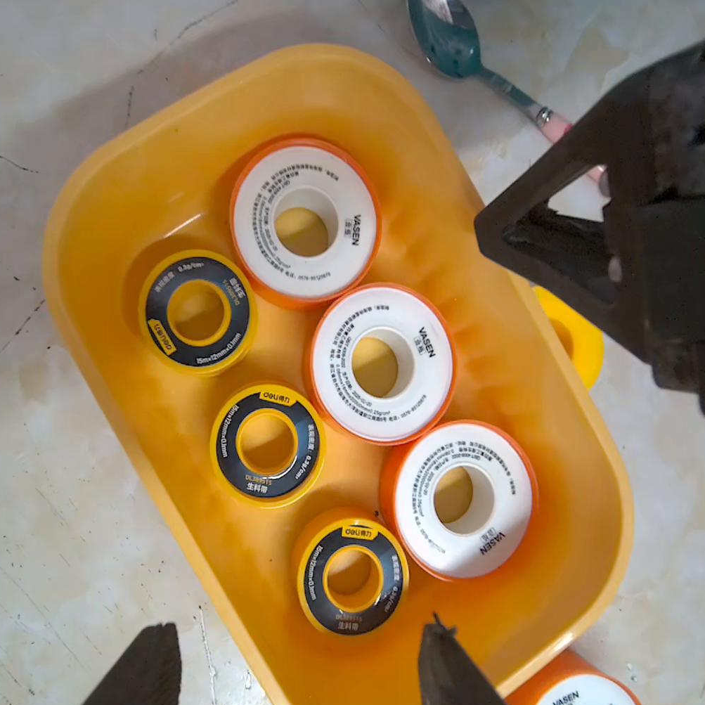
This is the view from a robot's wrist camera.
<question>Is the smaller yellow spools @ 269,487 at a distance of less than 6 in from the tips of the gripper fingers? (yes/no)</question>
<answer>Yes</answer>
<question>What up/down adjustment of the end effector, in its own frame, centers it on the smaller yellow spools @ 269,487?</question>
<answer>Move 2 in down.</answer>
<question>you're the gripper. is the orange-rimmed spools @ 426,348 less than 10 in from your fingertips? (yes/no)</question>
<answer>Yes</answer>
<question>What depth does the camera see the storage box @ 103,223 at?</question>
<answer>About 7 in.</answer>
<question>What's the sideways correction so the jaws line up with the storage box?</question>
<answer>Just about 3 in to the left.</answer>
